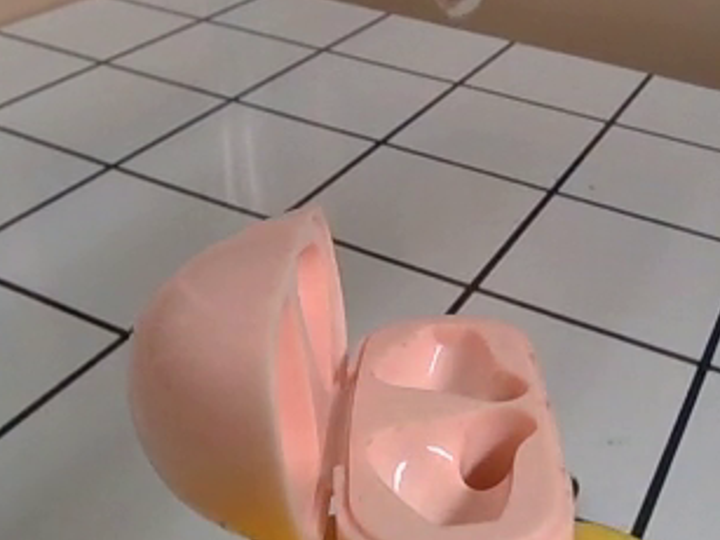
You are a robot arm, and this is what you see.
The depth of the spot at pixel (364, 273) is 403 millimetres.
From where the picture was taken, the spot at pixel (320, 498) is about 80 millimetres away.
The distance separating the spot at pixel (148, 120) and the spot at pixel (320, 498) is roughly 467 millimetres.
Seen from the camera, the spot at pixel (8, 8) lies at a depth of 639 millimetres.
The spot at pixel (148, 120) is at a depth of 522 millimetres.
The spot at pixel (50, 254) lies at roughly 409 millimetres from the camera.
